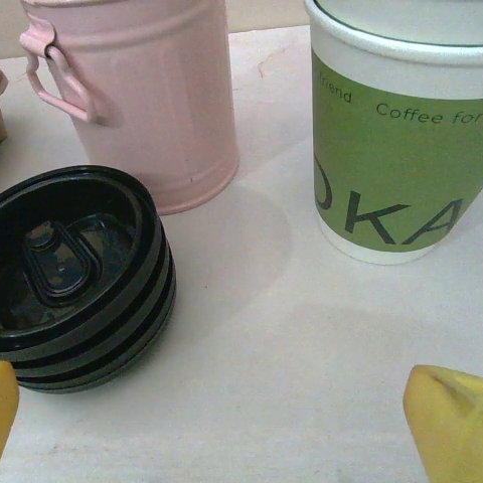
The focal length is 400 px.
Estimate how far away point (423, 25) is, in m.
0.103
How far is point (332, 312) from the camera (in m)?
0.175
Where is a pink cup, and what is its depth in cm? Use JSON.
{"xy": [148, 91], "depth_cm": 16.9}
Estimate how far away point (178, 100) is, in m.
0.177
